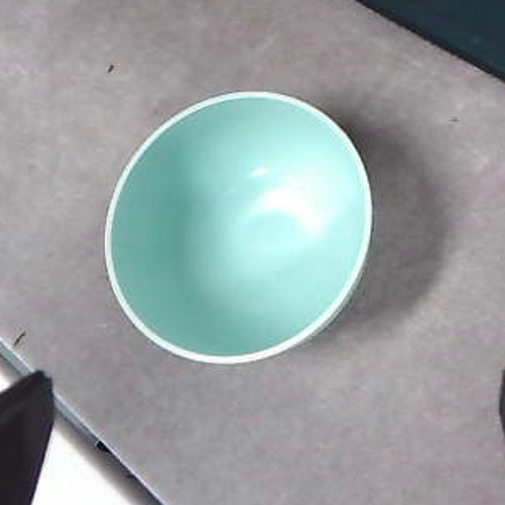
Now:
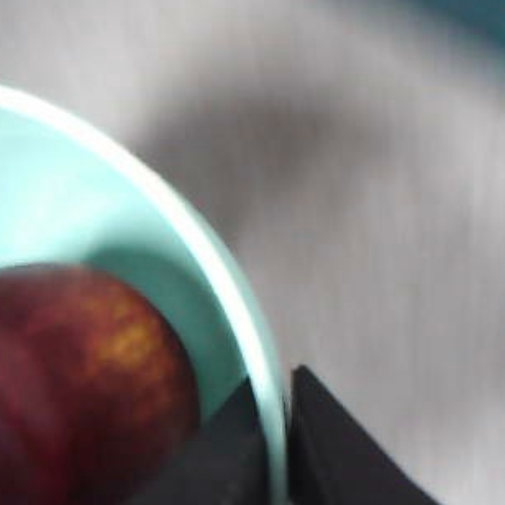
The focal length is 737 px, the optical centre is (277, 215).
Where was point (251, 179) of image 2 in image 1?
[343, 109]
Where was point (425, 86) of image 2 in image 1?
[439, 65]
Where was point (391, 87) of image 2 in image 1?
[421, 66]
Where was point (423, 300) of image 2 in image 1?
[428, 170]
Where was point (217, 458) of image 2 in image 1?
on the gripper
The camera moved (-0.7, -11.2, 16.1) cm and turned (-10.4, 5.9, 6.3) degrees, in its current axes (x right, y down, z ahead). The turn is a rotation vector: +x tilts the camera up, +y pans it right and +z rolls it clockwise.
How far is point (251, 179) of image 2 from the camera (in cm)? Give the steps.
Same point in image 1: (343, 109)
Lens distortion: small
Corrected for the turn = (343, 109) rotated by (10.4, -5.9, -6.3) degrees = (248, -35)
Shift in y = -35 − 179 = -214 px
Pixels from centre = -35 − 215 = -250 px
Depth = (focal length × move down − pixels from centre × move ahead) / shift = (737 × (-11.2) − (-250) × 16.1) / (-214) = (-8254.4 − (-4025)) / (-214) = -4229.4 / (-214) = 19.8 cm
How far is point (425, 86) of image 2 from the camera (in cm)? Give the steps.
Same point in image 1: (439, 65)
Lens distortion: small
Corrected for the turn = (439, 65) rotated by (10.4, -5.9, -6.3) degrees = (342, -91)
Shift in y = -91 − 86 = -177 px
Pixels from centre = -91 − 215 = -306 px
Depth = (focal length × move down − pixels from centre × move ahead) / shift = (737 × (-11.2) − (-306) × 16.1) / (-177) = (-8254.4 − (-4926.6)) / (-177) = -3327.8 / (-177) = 18.8 cm
